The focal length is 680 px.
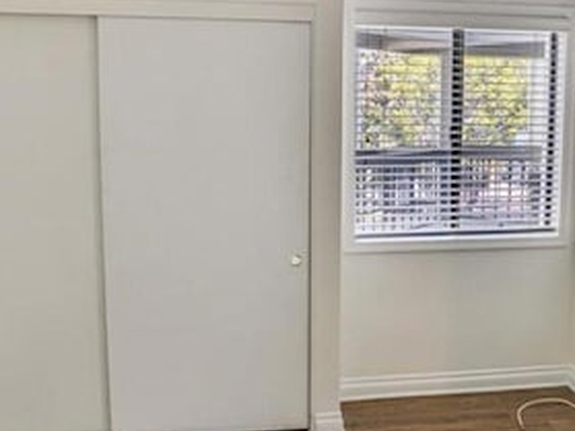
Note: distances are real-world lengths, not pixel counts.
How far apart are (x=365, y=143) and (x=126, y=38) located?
1229 millimetres

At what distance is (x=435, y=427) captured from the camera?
10.7ft

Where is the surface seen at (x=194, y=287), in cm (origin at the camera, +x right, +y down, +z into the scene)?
(-40, 32, 315)

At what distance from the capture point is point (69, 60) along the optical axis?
3.04 m

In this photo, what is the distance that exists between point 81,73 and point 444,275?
2.01 m

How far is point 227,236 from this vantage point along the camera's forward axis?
3117 millimetres

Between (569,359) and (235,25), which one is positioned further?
(569,359)

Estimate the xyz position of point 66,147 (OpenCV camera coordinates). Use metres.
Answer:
(-0.93, -0.30, 3.09)

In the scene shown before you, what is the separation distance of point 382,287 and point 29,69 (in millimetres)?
1931

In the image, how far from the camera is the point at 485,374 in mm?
3640

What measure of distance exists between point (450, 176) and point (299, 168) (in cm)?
91

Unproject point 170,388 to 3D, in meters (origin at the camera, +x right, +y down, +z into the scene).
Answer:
(-0.51, 0.78, 3.22)

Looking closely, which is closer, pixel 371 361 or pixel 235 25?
pixel 235 25

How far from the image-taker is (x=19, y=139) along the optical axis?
3077 millimetres

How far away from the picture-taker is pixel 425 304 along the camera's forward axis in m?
3.57

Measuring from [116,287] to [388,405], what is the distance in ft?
4.90

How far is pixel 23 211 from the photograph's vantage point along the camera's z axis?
313 cm

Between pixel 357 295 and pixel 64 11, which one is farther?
pixel 357 295

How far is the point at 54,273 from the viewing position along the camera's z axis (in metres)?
3.18

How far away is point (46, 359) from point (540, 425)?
7.62 ft

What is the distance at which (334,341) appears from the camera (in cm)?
319
